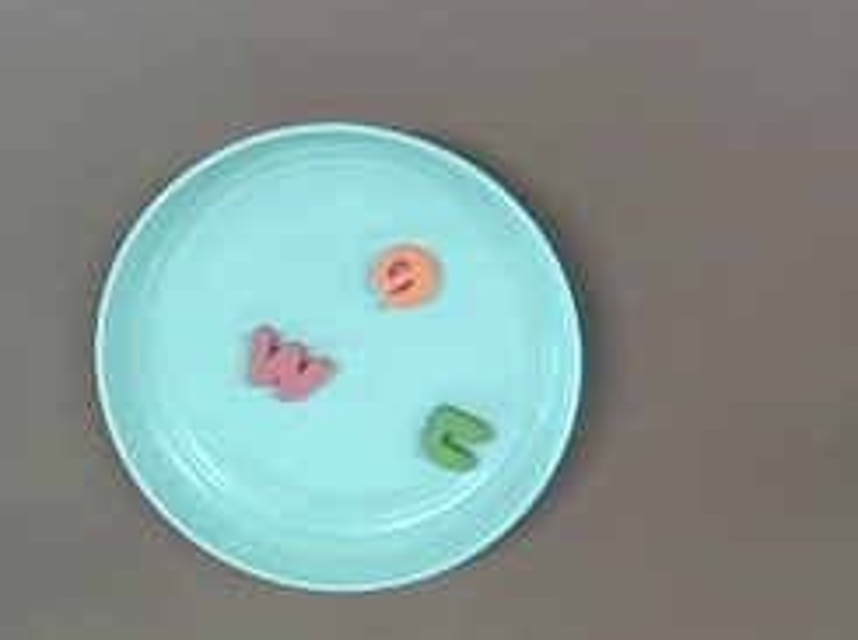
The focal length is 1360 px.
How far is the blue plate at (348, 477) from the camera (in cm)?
56.0
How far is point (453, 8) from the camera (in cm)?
55.4
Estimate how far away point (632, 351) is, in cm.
57.8
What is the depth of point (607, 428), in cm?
58.4
